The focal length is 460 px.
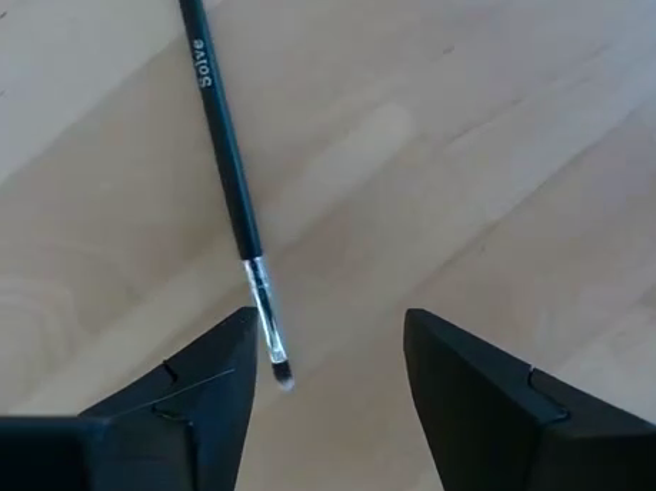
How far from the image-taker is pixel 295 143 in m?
0.124

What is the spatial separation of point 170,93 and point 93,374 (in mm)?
79

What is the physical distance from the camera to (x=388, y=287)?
0.434 feet

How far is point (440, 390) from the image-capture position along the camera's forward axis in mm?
87

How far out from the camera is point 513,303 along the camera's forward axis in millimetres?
139

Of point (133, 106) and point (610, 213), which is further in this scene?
point (610, 213)

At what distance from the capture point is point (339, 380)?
0.133m

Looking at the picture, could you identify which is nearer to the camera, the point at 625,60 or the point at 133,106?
the point at 133,106

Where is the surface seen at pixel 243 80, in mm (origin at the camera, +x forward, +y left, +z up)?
(120, 22, 43)

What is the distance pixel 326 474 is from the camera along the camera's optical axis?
5.33 inches

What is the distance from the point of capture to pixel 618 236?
0.142 metres

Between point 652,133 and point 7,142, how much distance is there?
0.177m

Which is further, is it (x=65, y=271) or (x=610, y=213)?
(x=610, y=213)

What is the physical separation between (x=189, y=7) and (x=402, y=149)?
0.217 feet

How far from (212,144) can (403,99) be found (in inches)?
2.08

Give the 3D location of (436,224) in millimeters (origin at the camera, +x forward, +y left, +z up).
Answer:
(133, -30, 6)

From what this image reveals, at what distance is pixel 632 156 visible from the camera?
0.140 m
